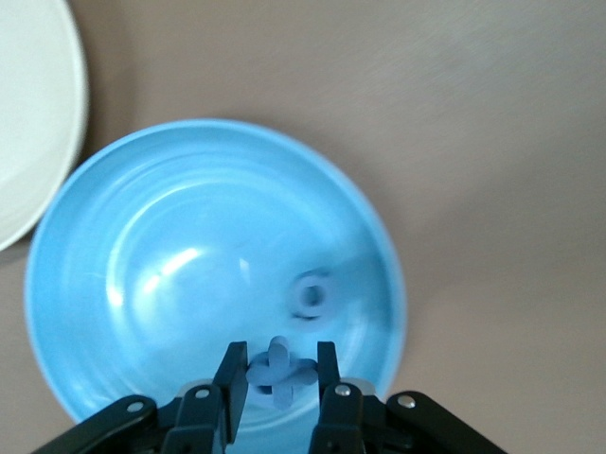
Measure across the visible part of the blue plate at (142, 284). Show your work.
Actual span ≈ 19.5 cm
Opposite edges: (24, 279), (395, 252)
Apparent span = sqrt((395 - 24)^2 + (279 - 252)^2) = 372 px
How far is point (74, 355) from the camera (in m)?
0.21
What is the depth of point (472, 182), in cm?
19.8
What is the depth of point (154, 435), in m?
0.10
